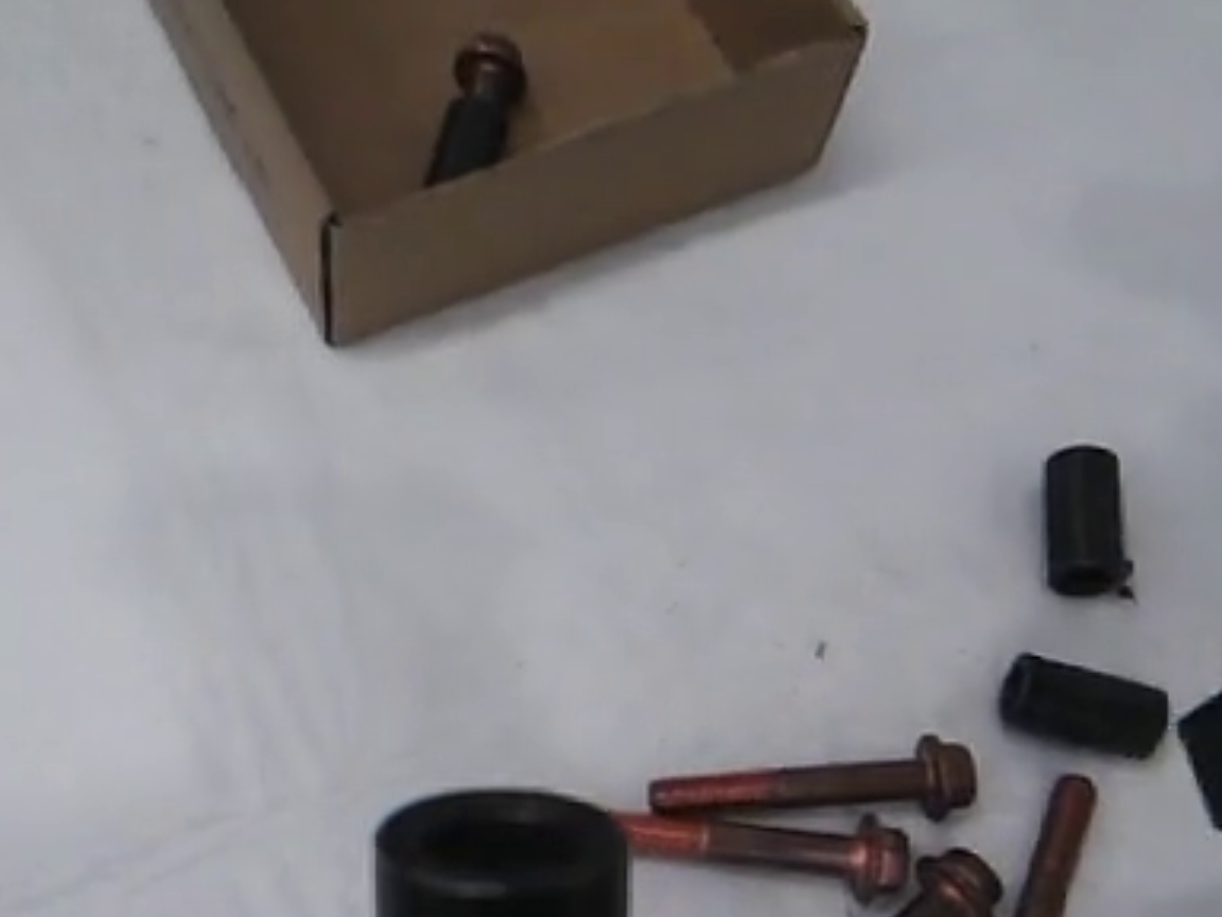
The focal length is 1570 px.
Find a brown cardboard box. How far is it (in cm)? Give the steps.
Location: (704, 109)
Edge pixels: (233, 159), (813, 159)
Size in the image = 813 - 233 = 580 px
Real size ≈ 15.0 cm
Depth = focal length × real size / size in the image = 1570 × 15.0 / 580 = 40.6 cm
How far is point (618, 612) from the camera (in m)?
0.37
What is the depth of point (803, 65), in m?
0.38
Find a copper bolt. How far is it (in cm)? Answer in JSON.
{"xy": [959, 883], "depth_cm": 33.9}
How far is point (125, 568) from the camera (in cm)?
36.5
